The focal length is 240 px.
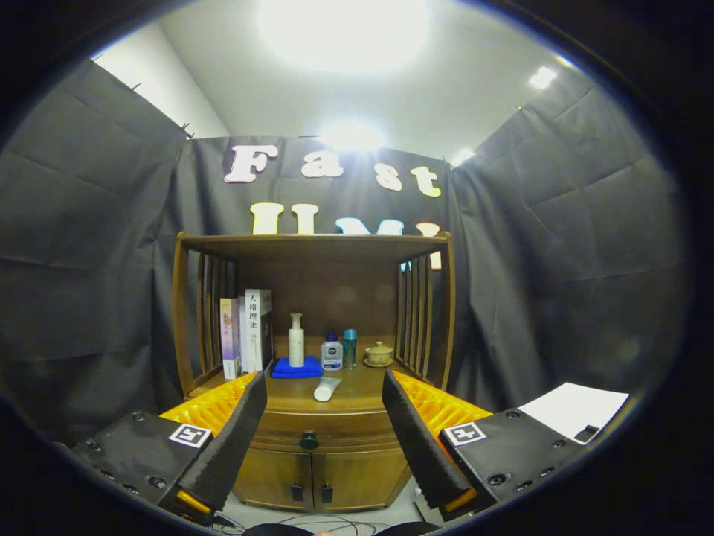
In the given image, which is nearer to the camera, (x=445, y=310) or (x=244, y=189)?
(x=445, y=310)

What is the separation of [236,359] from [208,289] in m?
0.22

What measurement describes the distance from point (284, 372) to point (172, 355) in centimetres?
62.3

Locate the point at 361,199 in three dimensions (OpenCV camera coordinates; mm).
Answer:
(34, -436, 1301)

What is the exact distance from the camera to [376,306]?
0.78 meters

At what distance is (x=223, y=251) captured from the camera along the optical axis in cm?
53.5

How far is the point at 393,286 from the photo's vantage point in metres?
0.80

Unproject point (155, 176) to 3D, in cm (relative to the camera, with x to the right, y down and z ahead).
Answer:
(-103.4, -58.5, 86.3)

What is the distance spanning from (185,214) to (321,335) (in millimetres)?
941

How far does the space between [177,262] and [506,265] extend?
1.34 meters

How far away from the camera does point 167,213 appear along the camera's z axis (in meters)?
0.92

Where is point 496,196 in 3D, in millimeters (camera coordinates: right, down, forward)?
(838, -488, 1219)

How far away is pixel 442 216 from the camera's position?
1446mm

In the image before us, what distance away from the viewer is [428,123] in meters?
2.01

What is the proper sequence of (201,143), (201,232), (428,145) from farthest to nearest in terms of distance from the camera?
(428,145)
(201,143)
(201,232)

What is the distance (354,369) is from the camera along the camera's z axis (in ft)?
2.12

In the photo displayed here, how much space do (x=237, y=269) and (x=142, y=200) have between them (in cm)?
73.9

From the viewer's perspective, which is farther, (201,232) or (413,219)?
(413,219)

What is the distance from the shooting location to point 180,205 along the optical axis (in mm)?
954

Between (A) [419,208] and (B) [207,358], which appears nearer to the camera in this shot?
(B) [207,358]

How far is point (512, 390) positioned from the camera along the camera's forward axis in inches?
30.67

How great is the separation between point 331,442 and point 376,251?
50.5 centimetres

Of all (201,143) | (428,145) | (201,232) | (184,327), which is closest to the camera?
(184,327)
